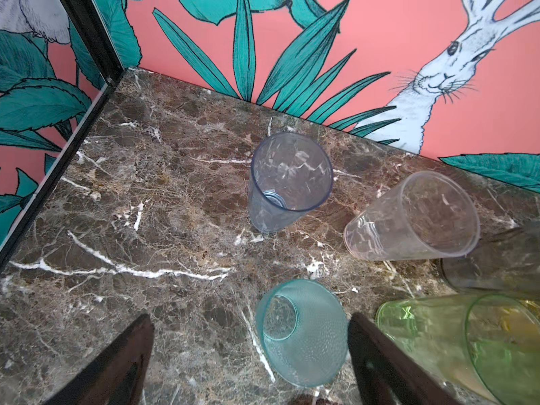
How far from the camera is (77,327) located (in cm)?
26.1

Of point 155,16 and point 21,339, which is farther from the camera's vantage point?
point 155,16

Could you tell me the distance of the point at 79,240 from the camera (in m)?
0.291

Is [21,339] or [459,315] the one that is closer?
[459,315]

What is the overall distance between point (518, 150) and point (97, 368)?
59.9 centimetres

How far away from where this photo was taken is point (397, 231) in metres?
0.256

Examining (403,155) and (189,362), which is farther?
(403,155)

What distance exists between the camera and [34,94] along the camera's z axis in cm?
29.4

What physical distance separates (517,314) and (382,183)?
22.6cm

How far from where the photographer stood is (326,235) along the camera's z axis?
36.7 cm

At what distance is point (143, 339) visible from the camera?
0.083m

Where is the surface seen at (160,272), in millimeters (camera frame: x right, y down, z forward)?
(-151, 89, 299)

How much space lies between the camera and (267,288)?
322 mm

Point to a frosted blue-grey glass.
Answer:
(301, 333)

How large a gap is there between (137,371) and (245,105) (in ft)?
1.324

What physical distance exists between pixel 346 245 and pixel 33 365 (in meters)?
0.422

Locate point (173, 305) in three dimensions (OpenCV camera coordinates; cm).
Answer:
(-12.8, 12.6, 29.1)

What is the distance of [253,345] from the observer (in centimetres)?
29.7
